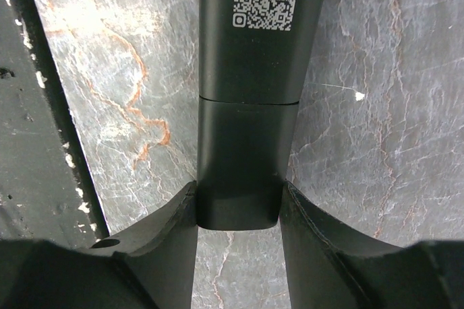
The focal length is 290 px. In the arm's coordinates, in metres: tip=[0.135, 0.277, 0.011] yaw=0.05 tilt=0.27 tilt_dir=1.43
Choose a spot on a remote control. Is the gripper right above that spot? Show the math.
Remote control: at (248, 91)
Where the gripper would land: (240, 186)
Error right in the image ≈ 0.003 m
Error up in the image ≈ 0.058 m
Image right, in the arm's axes = (cos(yaw), sin(yaw)) = (cos(0.05), sin(0.05)) = (0.999, 0.050)
Image up, in the arm's axes = (-sin(yaw), cos(yaw)) = (-0.050, 0.999)
Move = error right * image right + error up * image up = 0.003 * (0.999, 0.050) + 0.058 * (-0.050, 0.999) = (0.000, 0.058) m
New position = tip + move = (0.135, 0.277) + (0.000, 0.058) = (0.135, 0.335) m
Distance to move = sqrt(0.000^2 + 0.058^2) = 0.058 m
Lined up (within 0.02 m)? 0.058 >= 0.02, so no
